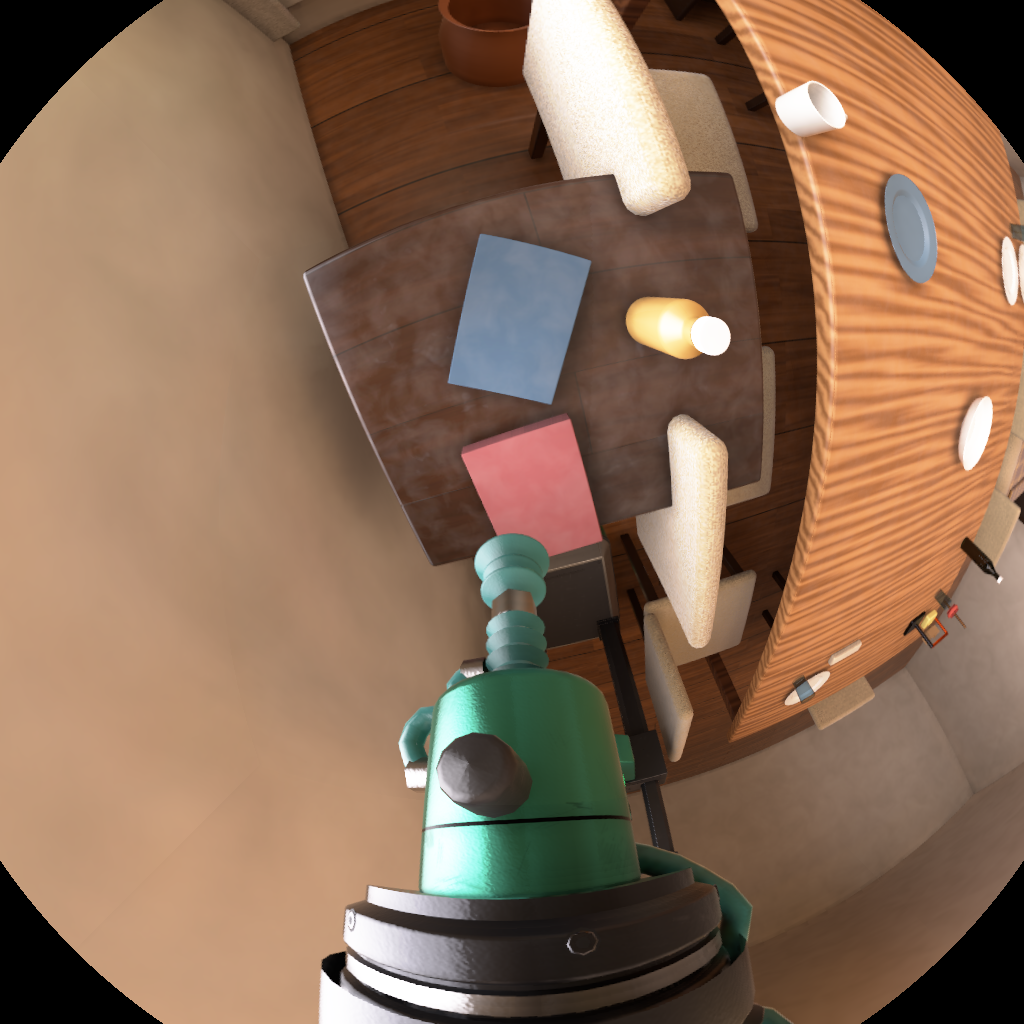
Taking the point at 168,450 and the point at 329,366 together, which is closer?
the point at 168,450

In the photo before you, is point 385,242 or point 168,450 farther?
point 385,242

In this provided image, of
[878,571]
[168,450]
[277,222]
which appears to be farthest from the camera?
[878,571]

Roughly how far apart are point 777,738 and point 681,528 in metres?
5.833

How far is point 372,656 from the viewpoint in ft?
2.189

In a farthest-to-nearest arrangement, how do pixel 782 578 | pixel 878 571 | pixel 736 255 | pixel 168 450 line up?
1. pixel 782 578
2. pixel 878 571
3. pixel 736 255
4. pixel 168 450

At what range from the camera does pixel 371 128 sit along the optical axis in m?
0.703

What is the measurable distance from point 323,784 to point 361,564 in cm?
44.5

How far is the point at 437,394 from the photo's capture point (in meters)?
0.496

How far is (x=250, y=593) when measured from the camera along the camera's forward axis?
1.349ft

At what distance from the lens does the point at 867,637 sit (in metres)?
1.037

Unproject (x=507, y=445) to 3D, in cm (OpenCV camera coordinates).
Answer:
(-0.6, -9.2, 51.0)

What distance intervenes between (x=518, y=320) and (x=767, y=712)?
183.5cm

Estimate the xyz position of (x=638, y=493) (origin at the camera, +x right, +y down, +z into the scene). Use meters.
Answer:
(0.209, -0.031, 0.593)

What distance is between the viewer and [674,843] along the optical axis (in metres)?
3.343

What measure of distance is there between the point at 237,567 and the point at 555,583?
115.9cm

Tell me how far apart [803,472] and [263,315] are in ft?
7.033

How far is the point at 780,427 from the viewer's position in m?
1.338

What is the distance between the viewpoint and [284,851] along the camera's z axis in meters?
0.267

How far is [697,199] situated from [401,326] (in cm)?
45.5

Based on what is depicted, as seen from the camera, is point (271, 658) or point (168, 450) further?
point (271, 658)

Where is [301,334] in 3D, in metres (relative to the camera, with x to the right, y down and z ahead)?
(-0.452, -0.381, 0.651)

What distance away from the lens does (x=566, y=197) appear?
1.161ft
